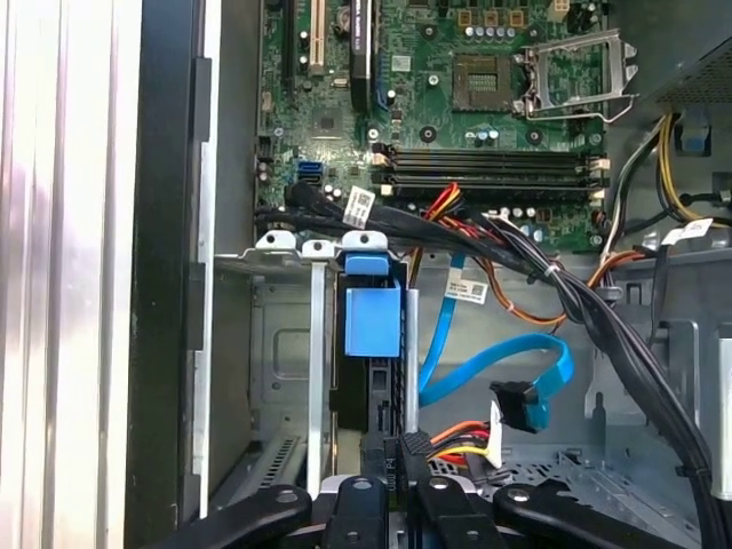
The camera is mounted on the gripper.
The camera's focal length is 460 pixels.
> Camera-to-point at (x=244, y=216) range?
A. 4.1 inches
B. 11.1 inches
C. 2.5 inches
D. 6.7 inches
B
> Can you see whether the point at (x=416, y=428) or the point at (x=89, y=219) is farther from the camera?
A. the point at (x=416, y=428)
B. the point at (x=89, y=219)
B
> Need the farther of the point at (x=639, y=340) and the point at (x=361, y=496) from the camera.
A. the point at (x=639, y=340)
B. the point at (x=361, y=496)
A
> Compute the norm of the vector from the point at (x=361, y=496) to the point at (x=531, y=25).
A. 20.2 inches
B. 13.4 inches
C. 8.9 inches
D. 30.3 inches
B
> quick check: the point at (x=531, y=25) or the point at (x=347, y=509) closer to cam?
A. the point at (x=347, y=509)
B. the point at (x=531, y=25)
A
> I need the actual distance from the point at (x=416, y=428) to the point at (x=244, y=216), not the on-screen one.
A. 11.8 inches
B. 21.1 inches
C. 6.7 inches
C
> Can you estimate how far the point at (x=639, y=340) is from the point at (x=89, y=219)?
A. 14.7 inches
B. 7.4 inches
A
